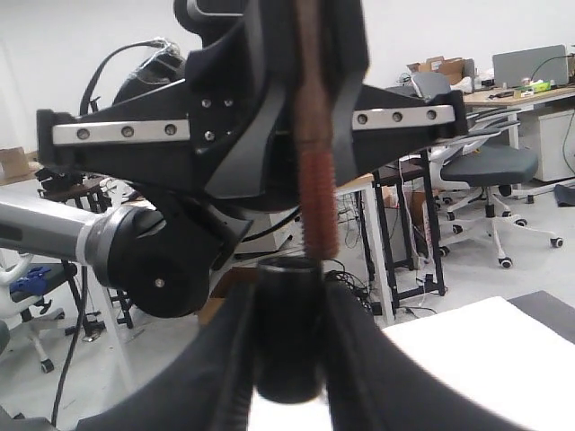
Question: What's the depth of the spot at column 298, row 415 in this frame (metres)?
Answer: 0.60

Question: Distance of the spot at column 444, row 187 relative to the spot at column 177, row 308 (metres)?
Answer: 2.48

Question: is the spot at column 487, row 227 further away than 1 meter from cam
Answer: yes

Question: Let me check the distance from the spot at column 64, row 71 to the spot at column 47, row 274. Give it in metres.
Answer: 1.93

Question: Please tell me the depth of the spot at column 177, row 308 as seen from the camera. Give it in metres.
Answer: 0.28

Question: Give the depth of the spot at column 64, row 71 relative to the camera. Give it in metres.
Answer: 3.57

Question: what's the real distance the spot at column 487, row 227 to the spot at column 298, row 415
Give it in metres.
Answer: 2.39

